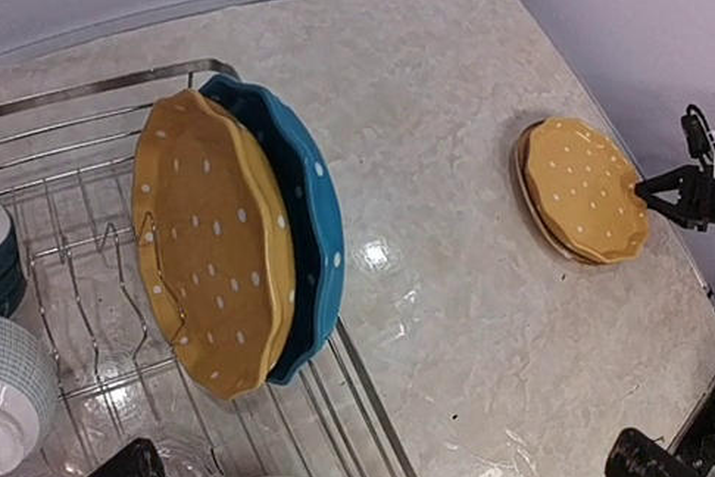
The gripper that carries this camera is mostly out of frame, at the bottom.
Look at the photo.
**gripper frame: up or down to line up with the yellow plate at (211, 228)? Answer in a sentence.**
In the gripper's frame, the vertical direction toward the yellow plate at (211, 228) is down.

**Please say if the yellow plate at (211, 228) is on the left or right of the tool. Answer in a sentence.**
Relative to the end effector, the yellow plate at (211, 228) falls on the left.

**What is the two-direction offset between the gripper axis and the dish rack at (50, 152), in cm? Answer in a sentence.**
The in-plane displacement from the gripper axis to the dish rack at (50, 152) amounts to 28.7 cm left and 3.9 cm down.

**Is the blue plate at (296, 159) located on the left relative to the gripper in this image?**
Yep

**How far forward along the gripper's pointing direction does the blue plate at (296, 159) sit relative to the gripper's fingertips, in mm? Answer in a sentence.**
The fingertips would draw level with the blue plate at (296, 159) after a forward move of 182 mm.

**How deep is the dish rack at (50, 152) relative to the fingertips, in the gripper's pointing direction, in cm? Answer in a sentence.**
For the fingertips to be even with the dish rack at (50, 152), the arm must advance 31.5 cm.

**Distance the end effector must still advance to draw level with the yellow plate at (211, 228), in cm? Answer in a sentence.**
The along-axis distance from the fingertips to the yellow plate at (211, 228) works out to 21.2 cm.

